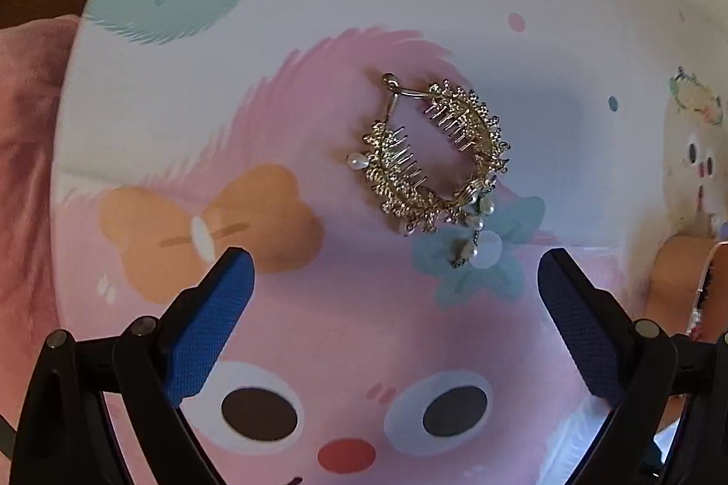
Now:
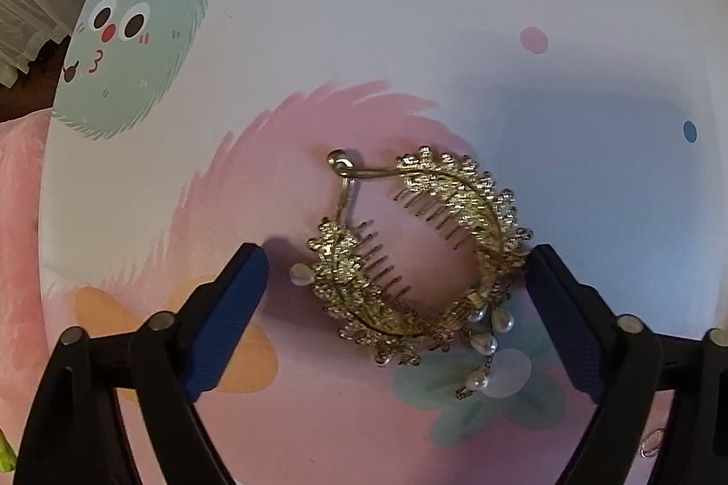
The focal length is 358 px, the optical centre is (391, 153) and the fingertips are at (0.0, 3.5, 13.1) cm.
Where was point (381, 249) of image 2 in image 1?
[411, 147]
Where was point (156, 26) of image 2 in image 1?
out of view
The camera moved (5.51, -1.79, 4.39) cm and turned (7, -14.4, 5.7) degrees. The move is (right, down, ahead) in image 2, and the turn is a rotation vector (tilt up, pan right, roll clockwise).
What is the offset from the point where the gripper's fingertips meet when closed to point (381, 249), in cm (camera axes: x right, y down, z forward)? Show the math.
Same point in image 1: (411, 147)
Lens distortion: small
Corrected for the turn = (411, 147) rotated by (-7, 14.4, -5.7) degrees = (506, 185)
Parallax in x = 506 - 381 = 125 px
Pixels from centre = 506 - 391 = 115 px
Depth = (focal length * move right - pixels from centre * move ahead) / parallax = (358 * 5.51 - 115 * 4.39) / 125 = (1972.58 - 504.85) / 125 = 1467.73 / 125 = 11.7 cm
Right of the camera = (x - centre x) * depth / focal length = (381 - 391) * 11.7 / 358 = -0.3 cm
Down from the camera = (y - centre y) * depth / focal length = (249 - 153) * 11.7 / 358 = 3.1 cm
From the fingertips = (right, down, depth) - fingertips = (-0.3, 3.1, 11.7) - (0.0, 3.5, 13.1) = (-0.3, -0.4, -1.4) cm
Is that point where the fingertips would close? yes
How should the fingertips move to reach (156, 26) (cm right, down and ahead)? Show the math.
Same point in image 1: out of view, so can't triangulate
Depth by eye ~ 13.6 cm
Right of the camera ~ -11.3 cm
Down from the camera ~ -6.1 cm
From the fingertips = (right, down, depth) - fingertips = (-11.3, -6.1, 13.6) - (0.0, 3.5, 13.1) = (-11.3, -9.6, 0.5) cm
Is that point where the fingertips would close? no
